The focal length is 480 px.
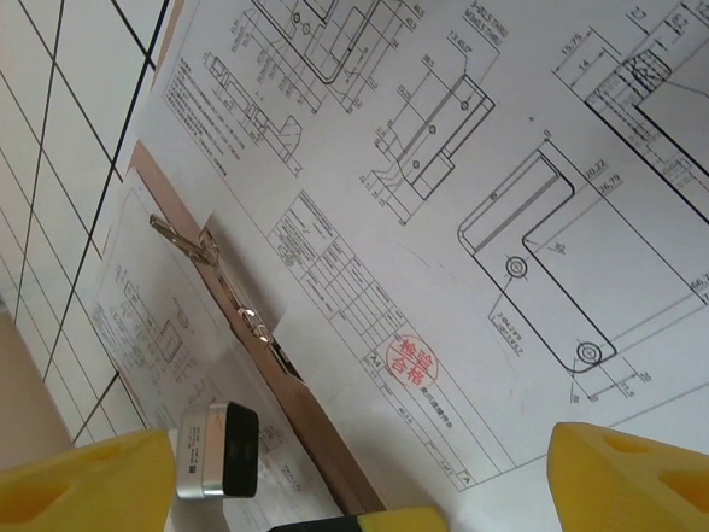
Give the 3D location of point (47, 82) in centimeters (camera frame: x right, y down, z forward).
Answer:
(-24.8, -14.8, 38.1)

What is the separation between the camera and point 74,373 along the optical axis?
1.863 ft

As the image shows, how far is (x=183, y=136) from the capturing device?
0.274 metres

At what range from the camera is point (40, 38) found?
36.7 cm

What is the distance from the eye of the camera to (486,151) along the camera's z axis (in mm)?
159

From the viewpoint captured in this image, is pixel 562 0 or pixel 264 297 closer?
pixel 562 0

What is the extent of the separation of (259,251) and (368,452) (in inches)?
4.69

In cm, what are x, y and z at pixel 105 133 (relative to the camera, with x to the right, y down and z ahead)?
(-17.9, -9.5, 33.9)

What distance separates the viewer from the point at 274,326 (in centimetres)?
26.5

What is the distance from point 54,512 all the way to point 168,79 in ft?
0.848

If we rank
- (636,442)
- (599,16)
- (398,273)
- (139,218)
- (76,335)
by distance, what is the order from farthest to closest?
(76,335)
(139,218)
(398,273)
(599,16)
(636,442)

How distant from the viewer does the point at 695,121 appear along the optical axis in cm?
12.2

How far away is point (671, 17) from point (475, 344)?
11.5cm

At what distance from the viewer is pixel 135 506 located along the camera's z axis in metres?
0.078

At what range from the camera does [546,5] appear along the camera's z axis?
0.449ft

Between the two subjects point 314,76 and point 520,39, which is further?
point 314,76

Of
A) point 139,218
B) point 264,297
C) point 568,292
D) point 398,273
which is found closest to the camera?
point 568,292

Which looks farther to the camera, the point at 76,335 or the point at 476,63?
the point at 76,335

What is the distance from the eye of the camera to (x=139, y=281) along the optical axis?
36.5 centimetres

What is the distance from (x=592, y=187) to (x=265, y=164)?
0.490 ft

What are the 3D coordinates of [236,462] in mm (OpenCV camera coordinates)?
(-56, 93, 222)

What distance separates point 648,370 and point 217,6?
0.234m

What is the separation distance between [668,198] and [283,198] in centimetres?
15.7
